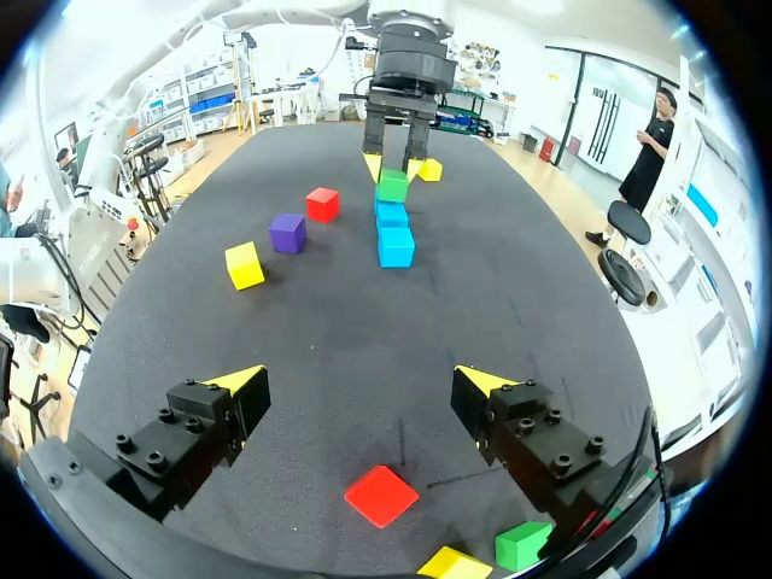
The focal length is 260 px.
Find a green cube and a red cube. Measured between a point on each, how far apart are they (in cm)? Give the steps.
Green cube: at (392, 186), depth ≈ 26.5 cm
Red cube: at (322, 202), depth ≈ 28.2 cm
Difference in the image plane ≈ 8.0 cm
Depth difference = 28.2 − 26.5 = 1.7 cm
Distance = √(difference in the image plane² + depth difference²) = √(8.0² + 1.7²) = 8.2 cm
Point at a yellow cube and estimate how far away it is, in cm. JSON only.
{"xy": [243, 259], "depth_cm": 21.2}
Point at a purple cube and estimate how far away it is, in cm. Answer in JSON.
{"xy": [287, 228], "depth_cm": 24.4}
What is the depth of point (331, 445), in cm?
14.4
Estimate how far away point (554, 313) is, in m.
0.227
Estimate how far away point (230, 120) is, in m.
3.361
